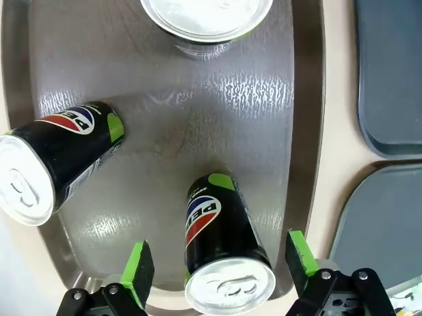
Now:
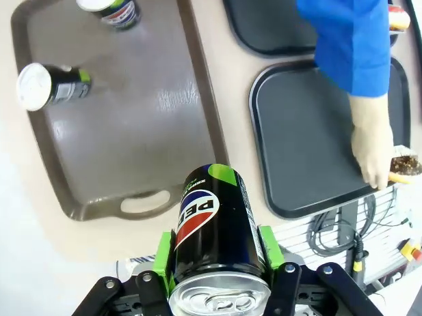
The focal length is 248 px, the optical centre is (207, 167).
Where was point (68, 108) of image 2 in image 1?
hidden
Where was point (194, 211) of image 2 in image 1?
moved
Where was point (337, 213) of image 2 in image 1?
hidden
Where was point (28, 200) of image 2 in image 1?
[17, 248]
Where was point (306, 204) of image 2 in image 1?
hidden
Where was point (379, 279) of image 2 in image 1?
out of view
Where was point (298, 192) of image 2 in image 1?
hidden
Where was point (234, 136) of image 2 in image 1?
[307, 242]
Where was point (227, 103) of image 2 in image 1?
[315, 205]
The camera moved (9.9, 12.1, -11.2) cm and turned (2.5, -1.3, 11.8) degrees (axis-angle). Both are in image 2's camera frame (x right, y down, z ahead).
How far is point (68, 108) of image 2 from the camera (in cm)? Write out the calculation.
In image 1: hidden, so can't triangulate
Depth by eye ≈ 33.5 cm
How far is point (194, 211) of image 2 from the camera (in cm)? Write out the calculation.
In image 1: it moved, so can't triangulate
Depth by eye ≈ 15.4 cm
